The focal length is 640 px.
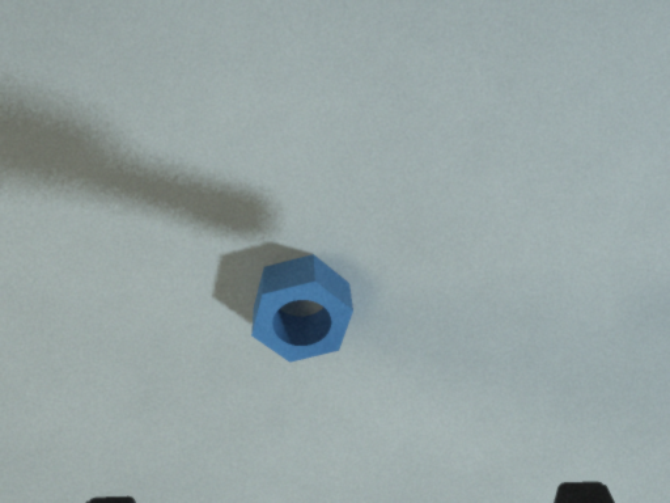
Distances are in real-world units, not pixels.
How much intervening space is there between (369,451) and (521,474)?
0.199 feet

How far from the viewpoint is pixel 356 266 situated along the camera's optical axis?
0.606 feet

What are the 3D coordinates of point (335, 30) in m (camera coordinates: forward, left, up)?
(0.149, 0.000, 0.052)

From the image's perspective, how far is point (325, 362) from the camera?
0.20 m

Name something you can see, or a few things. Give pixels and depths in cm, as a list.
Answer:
- nut (302, 329): 18.8 cm

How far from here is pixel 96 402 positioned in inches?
8.16

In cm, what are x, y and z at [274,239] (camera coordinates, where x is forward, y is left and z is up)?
(17.8, 1.7, 0.3)

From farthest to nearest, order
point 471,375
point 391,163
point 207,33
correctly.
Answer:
point 471,375 → point 391,163 → point 207,33

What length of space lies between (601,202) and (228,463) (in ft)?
0.50

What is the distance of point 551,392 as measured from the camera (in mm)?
218

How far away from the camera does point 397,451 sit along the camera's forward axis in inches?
9.02

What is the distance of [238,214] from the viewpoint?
0.17m

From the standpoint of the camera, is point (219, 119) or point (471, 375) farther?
point (471, 375)

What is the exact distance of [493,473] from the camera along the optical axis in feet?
0.79

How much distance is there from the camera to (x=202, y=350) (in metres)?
0.20

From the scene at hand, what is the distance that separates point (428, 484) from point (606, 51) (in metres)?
0.16

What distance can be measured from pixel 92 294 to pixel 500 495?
0.17 meters

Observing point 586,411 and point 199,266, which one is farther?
point 586,411
